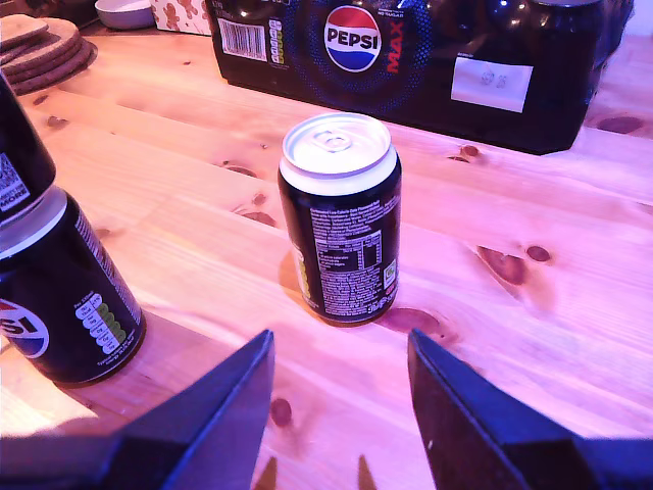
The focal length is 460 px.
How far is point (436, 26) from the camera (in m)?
0.376
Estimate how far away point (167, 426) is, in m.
0.081
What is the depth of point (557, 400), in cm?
24.4
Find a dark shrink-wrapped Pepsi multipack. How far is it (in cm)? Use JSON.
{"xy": [428, 62], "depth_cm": 39.5}
